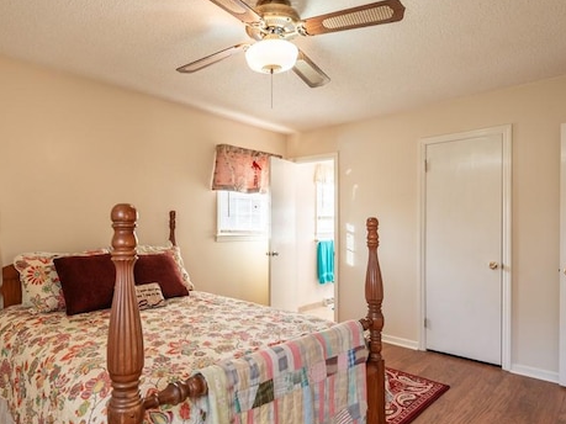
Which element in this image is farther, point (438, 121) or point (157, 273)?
point (438, 121)

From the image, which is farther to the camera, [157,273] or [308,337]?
[157,273]

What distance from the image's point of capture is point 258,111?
12.8ft

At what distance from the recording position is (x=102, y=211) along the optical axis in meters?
3.02

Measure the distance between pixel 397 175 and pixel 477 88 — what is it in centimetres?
102

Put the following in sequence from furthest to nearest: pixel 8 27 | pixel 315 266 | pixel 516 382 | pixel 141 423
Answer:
pixel 315 266, pixel 516 382, pixel 8 27, pixel 141 423

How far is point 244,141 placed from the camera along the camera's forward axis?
14.2ft

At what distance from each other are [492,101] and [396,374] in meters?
2.48

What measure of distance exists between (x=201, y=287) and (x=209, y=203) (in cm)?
87

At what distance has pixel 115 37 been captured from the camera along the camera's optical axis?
2332 mm

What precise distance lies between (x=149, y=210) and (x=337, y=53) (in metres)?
2.03

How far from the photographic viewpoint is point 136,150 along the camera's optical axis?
3.28 metres

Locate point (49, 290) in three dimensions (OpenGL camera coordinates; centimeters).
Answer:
(-147, -49, -224)

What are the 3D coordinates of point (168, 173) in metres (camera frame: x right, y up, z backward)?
(-1.10, 0.37, -3.53)

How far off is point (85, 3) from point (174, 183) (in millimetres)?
1810

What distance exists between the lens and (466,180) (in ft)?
11.8

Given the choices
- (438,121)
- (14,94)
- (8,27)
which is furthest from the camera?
(438,121)

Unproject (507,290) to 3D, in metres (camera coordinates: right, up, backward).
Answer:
(1.89, -0.67, -3.34)

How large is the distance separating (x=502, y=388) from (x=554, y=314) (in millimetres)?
746

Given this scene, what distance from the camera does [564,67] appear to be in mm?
3015

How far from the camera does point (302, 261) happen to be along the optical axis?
520 centimetres

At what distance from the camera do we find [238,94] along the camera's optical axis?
3.39 meters

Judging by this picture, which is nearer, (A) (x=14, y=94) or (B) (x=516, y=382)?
(A) (x=14, y=94)
